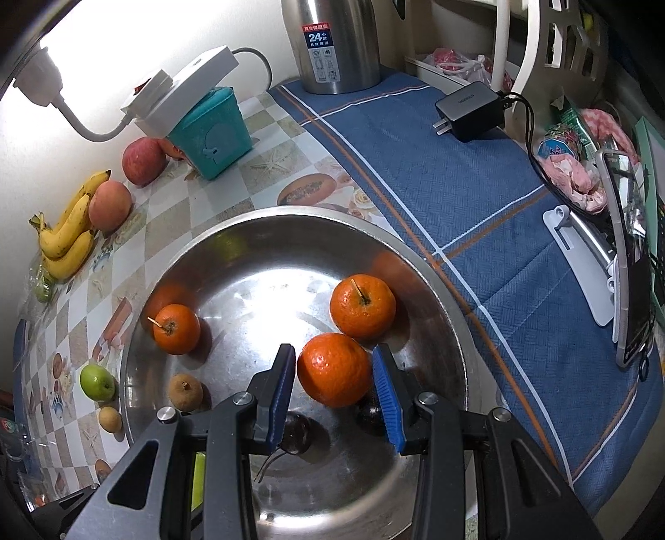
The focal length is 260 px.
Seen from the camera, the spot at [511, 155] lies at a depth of 19.6 cm.
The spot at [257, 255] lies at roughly 17.8 cm from the camera.
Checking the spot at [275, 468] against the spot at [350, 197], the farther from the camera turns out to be the spot at [350, 197].
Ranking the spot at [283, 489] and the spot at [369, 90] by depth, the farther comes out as the spot at [369, 90].
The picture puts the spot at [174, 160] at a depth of 29.9 cm.
